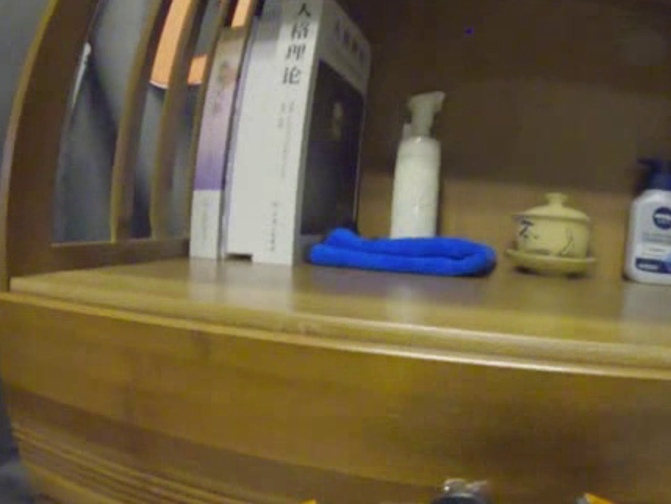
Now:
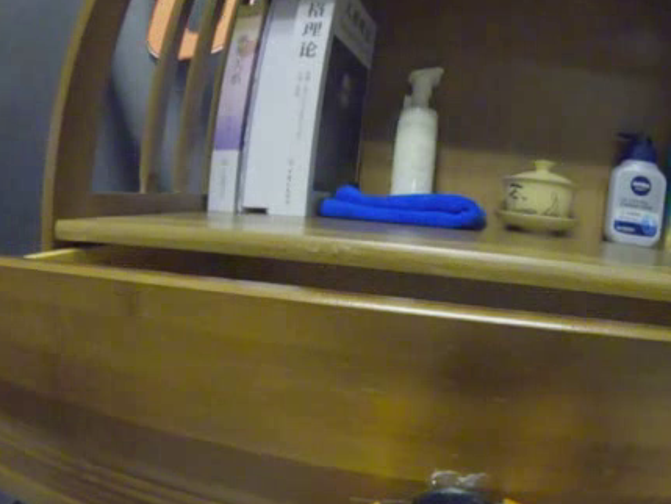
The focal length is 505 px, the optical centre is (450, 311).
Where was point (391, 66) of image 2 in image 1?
[389, 91]
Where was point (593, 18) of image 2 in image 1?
[605, 32]
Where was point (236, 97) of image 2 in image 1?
[218, 130]
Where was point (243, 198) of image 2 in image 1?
[226, 243]
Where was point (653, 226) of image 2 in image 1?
out of view
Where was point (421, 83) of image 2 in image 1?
[421, 110]
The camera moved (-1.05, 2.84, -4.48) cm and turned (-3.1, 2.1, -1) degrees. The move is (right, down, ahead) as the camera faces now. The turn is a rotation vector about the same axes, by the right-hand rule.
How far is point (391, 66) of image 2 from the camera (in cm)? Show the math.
Match in image 1: (389, 91)
Lens distortion: too large to triangulate
Depth by eye ≈ 53.0 cm
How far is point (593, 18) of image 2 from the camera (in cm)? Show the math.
Match in image 1: (605, 32)
Lens distortion: too large to triangulate
Depth by eye ≈ 49.2 cm
